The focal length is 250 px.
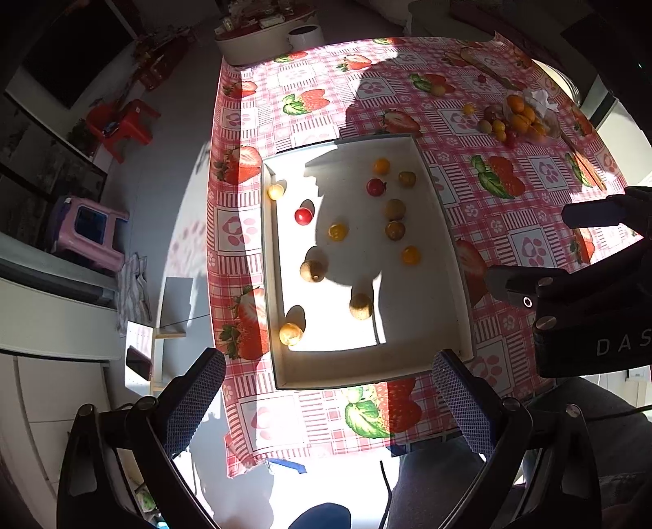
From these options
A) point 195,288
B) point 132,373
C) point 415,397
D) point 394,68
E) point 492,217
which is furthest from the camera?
point 195,288

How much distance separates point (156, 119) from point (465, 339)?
2375 mm

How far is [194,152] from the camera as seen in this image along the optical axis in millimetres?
1159

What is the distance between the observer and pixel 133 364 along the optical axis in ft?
2.279

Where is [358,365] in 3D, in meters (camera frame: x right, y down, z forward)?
(0.032, 0.095, 0.259)

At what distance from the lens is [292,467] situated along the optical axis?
23.8 centimetres

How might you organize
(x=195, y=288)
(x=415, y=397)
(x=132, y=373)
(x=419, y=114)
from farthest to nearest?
(x=195, y=288) > (x=132, y=373) > (x=419, y=114) > (x=415, y=397)

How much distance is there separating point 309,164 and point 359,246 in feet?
0.467

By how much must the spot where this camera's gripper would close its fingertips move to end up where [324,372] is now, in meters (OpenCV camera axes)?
(-0.003, 0.070, 0.131)

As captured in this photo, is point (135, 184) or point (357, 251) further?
point (135, 184)

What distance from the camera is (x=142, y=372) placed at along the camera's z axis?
68.2 cm

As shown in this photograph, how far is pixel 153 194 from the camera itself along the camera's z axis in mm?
1142

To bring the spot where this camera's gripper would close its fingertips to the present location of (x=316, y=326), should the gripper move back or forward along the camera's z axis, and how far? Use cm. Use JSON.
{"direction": "forward", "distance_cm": 14.5}

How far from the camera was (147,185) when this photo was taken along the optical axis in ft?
3.862

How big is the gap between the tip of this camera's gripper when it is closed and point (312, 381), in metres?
0.154

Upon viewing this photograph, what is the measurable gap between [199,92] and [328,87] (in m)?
1.765

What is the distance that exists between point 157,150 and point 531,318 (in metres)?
1.965

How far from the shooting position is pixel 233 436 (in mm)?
213

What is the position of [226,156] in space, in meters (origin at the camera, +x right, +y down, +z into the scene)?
(-0.161, -0.190, 0.340)

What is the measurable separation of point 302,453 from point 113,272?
1.477 meters

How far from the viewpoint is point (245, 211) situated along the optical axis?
32.4 centimetres

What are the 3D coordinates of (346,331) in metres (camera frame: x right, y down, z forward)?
(0.020, 0.058, 0.269)

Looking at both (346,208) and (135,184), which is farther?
(135,184)

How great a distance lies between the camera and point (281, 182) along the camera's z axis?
0.330m

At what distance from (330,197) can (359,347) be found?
0.188 metres

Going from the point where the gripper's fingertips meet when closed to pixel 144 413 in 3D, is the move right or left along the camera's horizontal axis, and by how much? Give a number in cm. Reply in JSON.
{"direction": "left", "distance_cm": 6.0}
